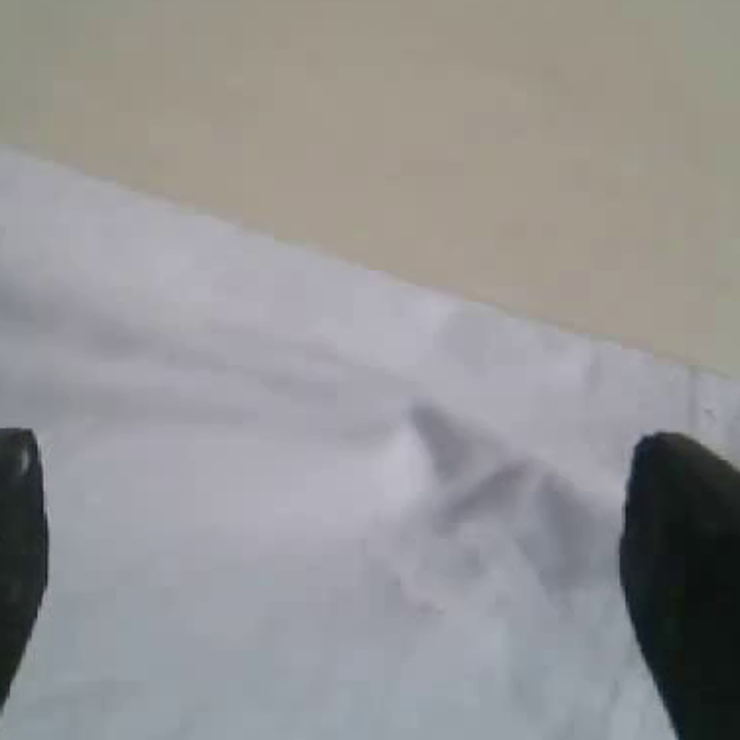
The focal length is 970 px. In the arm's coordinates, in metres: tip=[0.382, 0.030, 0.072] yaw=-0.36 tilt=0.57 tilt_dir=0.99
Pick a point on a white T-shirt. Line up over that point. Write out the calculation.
White T-shirt: at (456, 466)
Spot straight below the gripper: (260, 465)
Offset right in the image ≈ 0.045 m
Offset up in the image ≈ 0.000 m
Image right, in the arm's axes = (cos(yaw), sin(yaw)) = (cos(-0.36), sin(-0.36)) = (0.936, -0.352)
Image up, in the arm's axes = (-sin(yaw), cos(yaw)) = (0.352, 0.936)
Move = offset right * image right + offset up * image up = 0.045 * (0.936, -0.352) + 0.000 * (0.352, 0.936) = (0.042, -0.016) m
New position = tip + move = (0.382, 0.030) + (0.042, -0.016) = (0.424, 0.014) m
Distance to move = sqrt(0.042^2 + (-0.016)^2) = 0.045 m
Lined up before the move (within 0.02 m)? 0.045 >= 0.02, so no
